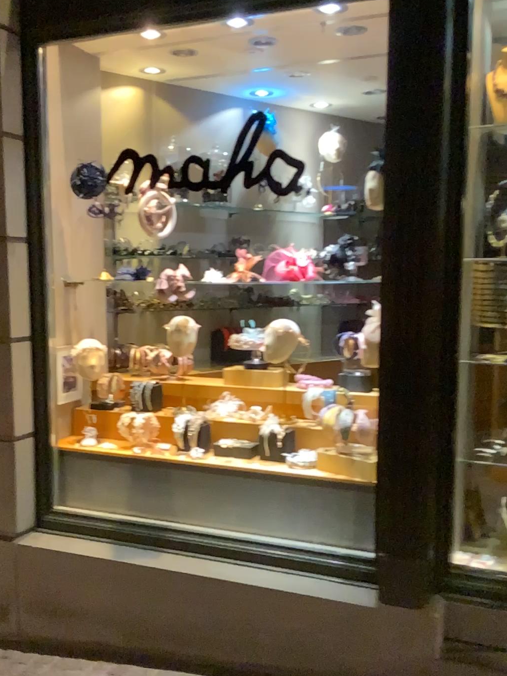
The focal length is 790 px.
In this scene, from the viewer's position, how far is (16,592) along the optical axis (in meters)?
3.83

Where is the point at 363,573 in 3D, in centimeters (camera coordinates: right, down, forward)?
(46, 100, 332)

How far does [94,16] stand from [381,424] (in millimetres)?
2218

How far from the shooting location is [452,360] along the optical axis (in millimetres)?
3189

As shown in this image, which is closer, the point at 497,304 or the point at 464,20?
the point at 464,20

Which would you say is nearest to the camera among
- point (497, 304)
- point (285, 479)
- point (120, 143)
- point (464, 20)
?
point (464, 20)

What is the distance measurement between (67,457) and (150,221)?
128 cm

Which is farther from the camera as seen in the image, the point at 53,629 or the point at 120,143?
the point at 120,143

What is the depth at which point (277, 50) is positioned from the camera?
4179mm

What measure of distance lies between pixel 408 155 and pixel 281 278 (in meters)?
1.04

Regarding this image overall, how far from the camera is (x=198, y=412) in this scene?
13.5 ft

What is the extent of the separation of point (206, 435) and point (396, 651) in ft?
4.51

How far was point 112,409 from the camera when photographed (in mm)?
4296

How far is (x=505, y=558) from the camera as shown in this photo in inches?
131

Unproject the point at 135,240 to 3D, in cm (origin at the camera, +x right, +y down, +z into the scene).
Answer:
(-65, -53, 435)

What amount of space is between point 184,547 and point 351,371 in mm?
1153

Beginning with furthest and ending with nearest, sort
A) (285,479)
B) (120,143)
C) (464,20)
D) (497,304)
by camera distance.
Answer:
1. (120,143)
2. (285,479)
3. (497,304)
4. (464,20)

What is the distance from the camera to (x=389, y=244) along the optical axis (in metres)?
3.02

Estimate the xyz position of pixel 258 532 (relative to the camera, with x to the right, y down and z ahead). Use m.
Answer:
(0.02, 0.89, 3.61)

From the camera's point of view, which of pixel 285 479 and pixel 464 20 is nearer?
pixel 464 20

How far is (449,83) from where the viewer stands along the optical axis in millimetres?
3030

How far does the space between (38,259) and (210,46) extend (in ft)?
4.57

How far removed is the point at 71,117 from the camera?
4232 millimetres
